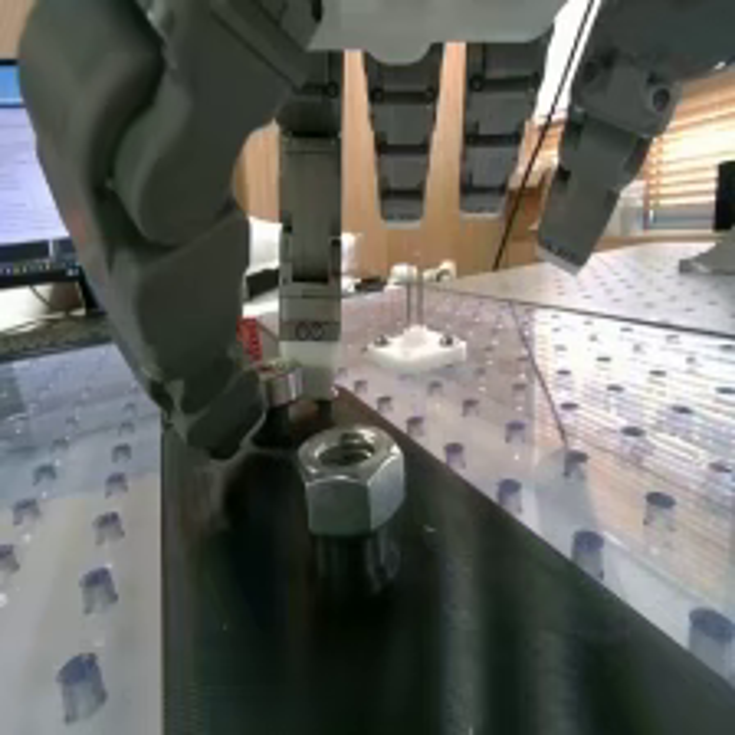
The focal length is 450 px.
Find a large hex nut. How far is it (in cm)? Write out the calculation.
Pixel: (352, 477)
Endpoints: (306, 482), (401, 482)
Apparent size = 401 − 306 = 95 px
Real size ≈ 1.7 cm
Distance from the camera = focal length × real size / apparent size = 450 × 1.7 / 95 = 8.1 cm
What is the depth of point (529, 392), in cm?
17.7
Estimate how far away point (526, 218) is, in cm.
323.3
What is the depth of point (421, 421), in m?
0.162
